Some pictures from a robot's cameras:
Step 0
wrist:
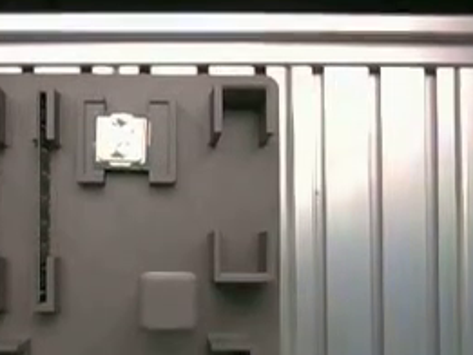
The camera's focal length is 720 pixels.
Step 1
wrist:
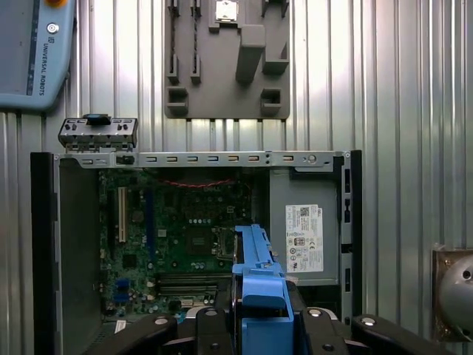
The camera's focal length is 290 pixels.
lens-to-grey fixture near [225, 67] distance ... 19 inches
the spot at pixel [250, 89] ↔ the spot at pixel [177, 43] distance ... 6 inches
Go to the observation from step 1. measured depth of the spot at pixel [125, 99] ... 19 inches
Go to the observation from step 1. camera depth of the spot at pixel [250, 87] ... 19 inches
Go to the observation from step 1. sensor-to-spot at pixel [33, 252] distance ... 12 inches
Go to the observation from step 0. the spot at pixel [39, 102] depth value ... 18 inches
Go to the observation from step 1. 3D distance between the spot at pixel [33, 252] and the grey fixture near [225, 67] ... 15 inches
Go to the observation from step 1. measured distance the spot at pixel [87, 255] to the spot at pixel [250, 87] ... 14 inches
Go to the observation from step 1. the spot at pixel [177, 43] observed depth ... 19 inches
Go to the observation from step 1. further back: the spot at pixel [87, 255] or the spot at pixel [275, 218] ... the spot at pixel [87, 255]
